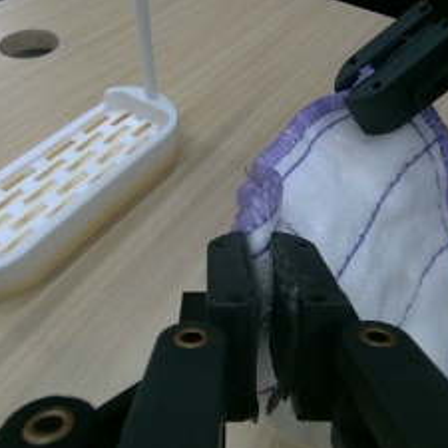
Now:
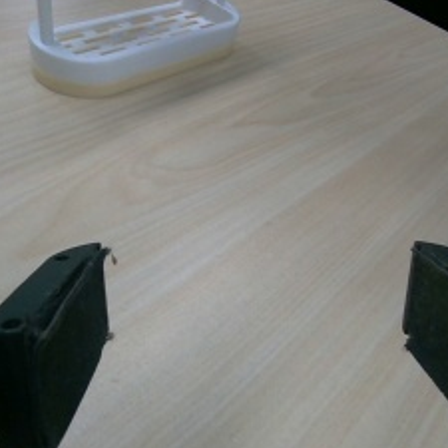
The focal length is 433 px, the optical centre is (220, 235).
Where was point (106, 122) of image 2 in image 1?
[40, 334]
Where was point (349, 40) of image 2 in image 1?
[312, 81]
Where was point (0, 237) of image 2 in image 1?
out of view
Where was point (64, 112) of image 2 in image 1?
out of view
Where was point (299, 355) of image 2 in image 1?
out of view
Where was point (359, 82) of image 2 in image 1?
hidden
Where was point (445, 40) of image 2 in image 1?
hidden
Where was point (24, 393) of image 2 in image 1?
on the gripper
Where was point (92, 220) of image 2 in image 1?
out of view
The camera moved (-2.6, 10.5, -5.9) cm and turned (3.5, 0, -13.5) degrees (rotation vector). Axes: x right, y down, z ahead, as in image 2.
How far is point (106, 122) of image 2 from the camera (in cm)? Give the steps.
Match in image 1: (40, 334)
Lens distortion: small
With the camera's turn undone = (40, 334) rotated by (-3.5, 0, 13.5) degrees = (16, 316)
Shift in y = 316 − 122 = 194 px
Pixels from centre = 316 − 235 = 81 px
Depth = (focal length × move down − pixels from centre × move ahead) ÷ shift = (433 × 10.5 − 81 × (-5.9)) ÷ 194 = (4546.5 − (-477.9)) ÷ 194 = 5024.4 ÷ 194 = 25.9 cm
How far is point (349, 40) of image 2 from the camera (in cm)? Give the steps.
Match in image 1: (312, 81)
Lens distortion: small
With the camera's turn undone = (312, 81) rotated by (-3.5, 0, 13.5) degrees = (340, 135)
Shift in y = 135 − 40 = 95 px
Pixels from centre = 135 − 235 = -100 px
Depth = (focal length × move down − pixels from centre × move ahead) ÷ shift = (433 × 10.5 − (-100) × (-5.9)) ÷ 95 = (4546.5 − 590) ÷ 95 = 3956.5 ÷ 95 = 41.6 cm
